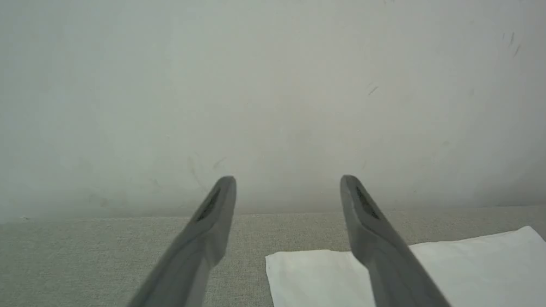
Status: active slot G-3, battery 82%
What's the depth of the pale wall @ x=300, y=65 in this frame, in inches?
Answer: That's 11.7 inches.
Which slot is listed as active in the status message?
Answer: The active slot is G-3.
please estimate depth for the spot at x=18, y=54
Use inches.
Answer: Close to 11.4 inches.
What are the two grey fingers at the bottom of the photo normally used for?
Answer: Gripping and picking things up
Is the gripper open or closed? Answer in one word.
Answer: Open
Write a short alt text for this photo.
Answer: Two grey gripper fingers reach over a grey textured surface with a white cloth on it, in front of a plain pale wall.
